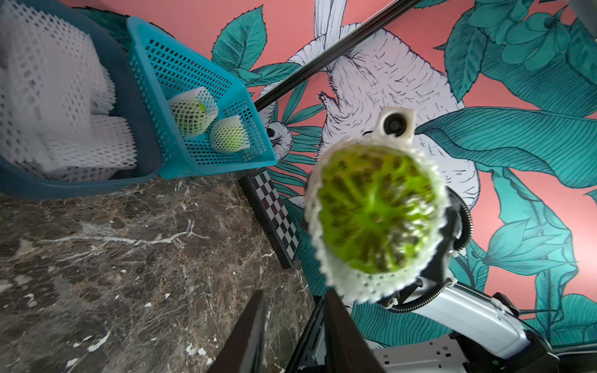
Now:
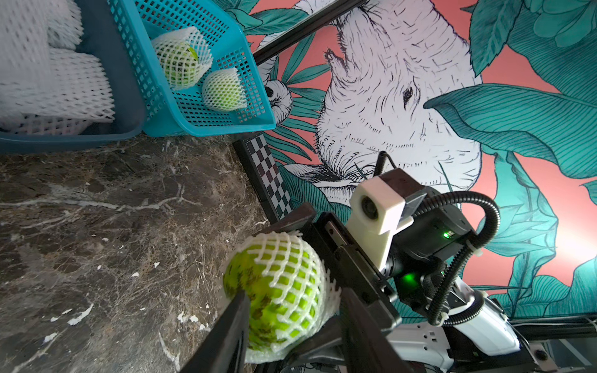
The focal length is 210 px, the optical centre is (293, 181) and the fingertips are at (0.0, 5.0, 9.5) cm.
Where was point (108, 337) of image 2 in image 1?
[121, 365]
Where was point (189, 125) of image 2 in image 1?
[198, 167]
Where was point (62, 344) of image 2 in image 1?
[82, 370]
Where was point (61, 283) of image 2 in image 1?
[85, 310]
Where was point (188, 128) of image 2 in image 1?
[198, 169]
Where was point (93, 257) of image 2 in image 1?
[112, 288]
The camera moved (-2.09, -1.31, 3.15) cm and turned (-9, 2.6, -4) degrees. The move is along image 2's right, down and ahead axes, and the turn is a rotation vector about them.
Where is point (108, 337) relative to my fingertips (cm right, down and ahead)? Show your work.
Match in image 1: (121, 365)
Lens distortion: small
Without the rotation = (121, 365) rotated by (9, -2.6, 4) degrees = (114, 308)
Disparity in y = 308 − 337 = -29 px
Pixels from centre = 308 − 181 = 127 px
Depth = (focal length × move down − pixels from centre × move ahead) ÷ disparity = (210 × (-1.31) − 127 × 3.15) ÷ (-29) = (-275.1 − 400.05) ÷ (-29) = -675.15 ÷ (-29) = 23.3 cm
Right of the camera ≈ -20.6 cm
Down from the camera ≈ 16.3 cm
Offset = (right, down, depth) − fingertips = (-20.6, 16.3, 23.3) − (0.0, 5.0, 9.5) = (-20.6, 11.3, 13.8) cm
Is that point where the fingertips would close? no
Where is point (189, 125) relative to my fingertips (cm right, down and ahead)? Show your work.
Match in image 1: (198, 167)
Lens distortion: small
Without the rotation = (198, 167) rotated by (9, -2.6, 4) degrees = (186, 125)
Disparity in x = 186 − 189 = -3 px, too small to triangulate
Depth ≈ 27.4 cm
Right of the camera ≈ -13.6 cm
Down from the camera ≈ -6.8 cm
Offset = (right, down, depth) − fingertips = (-13.6, -6.8, 27.4) − (0.0, 5.0, 9.5) = (-13.6, -11.8, 17.9) cm
Is that point where the fingertips would close? no
